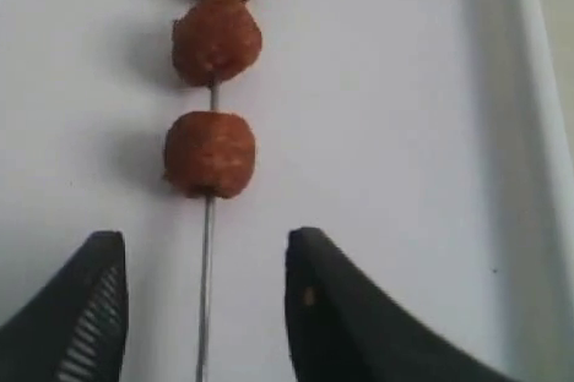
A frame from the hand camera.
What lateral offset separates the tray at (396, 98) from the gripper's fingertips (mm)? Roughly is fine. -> Something like 59 mm right.
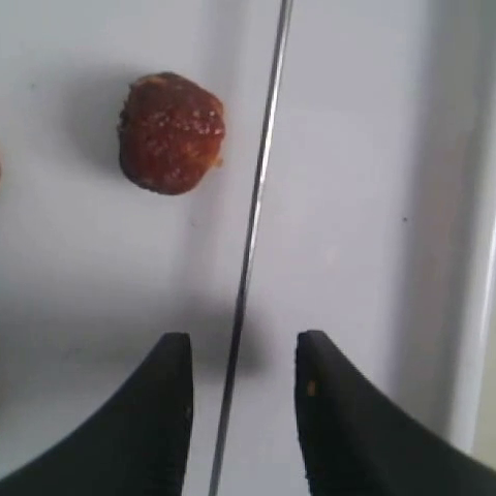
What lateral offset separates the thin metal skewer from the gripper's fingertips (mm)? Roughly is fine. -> Something like 2 mm left.
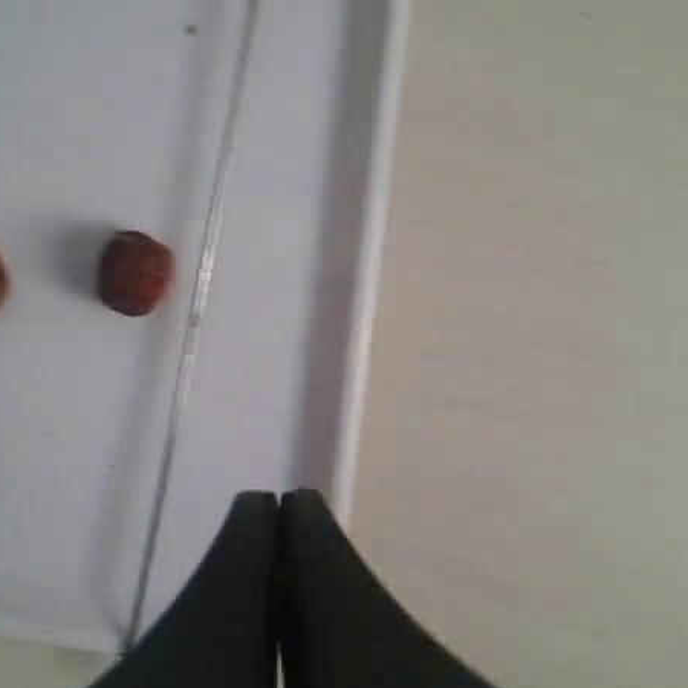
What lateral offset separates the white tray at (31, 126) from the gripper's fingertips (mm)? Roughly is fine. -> Something like 79 mm left.
